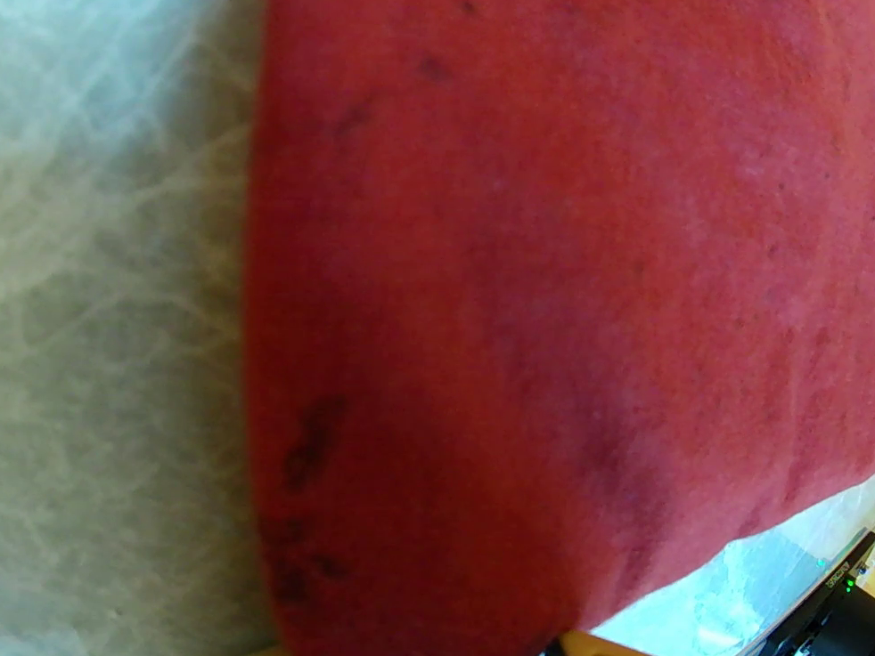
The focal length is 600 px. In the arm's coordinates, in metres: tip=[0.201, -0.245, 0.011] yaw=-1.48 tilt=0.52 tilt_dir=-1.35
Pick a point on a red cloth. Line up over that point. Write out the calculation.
Red cloth: at (611, 164)
Going straight down, the gripper lands at: (399, 624)
Error right in the picture: about 0.026 m
Error up in the picture: about 0.073 m
Picture right, in the arm's axes = (cos(yaw), sin(yaw)) = (cos(-1.48), sin(-1.48)) = (0.091, -0.996)
Picture up, in the arm's axes = (-sin(yaw), cos(yaw)) = (0.996, 0.091)
Move = error right * picture right + error up * picture up = 0.026 * (0.091, -0.996) + 0.073 * (0.996, 0.091) = (0.075, -0.019) m
New position = tip + move = (0.201, -0.245) + (0.075, -0.019) = (0.276, -0.264) m
Length of the move = sqrt(0.075^2 + (-0.019)^2) = 0.077 m
Already lined up (within 0.02 m)? 0.077 >= 0.02, so no
